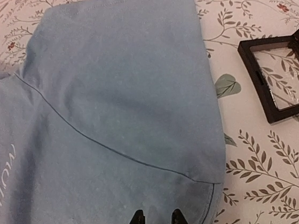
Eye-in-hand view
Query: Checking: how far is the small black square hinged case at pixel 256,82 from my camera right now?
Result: 12.2 cm
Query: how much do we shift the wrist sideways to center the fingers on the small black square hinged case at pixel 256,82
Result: right 7.6 cm
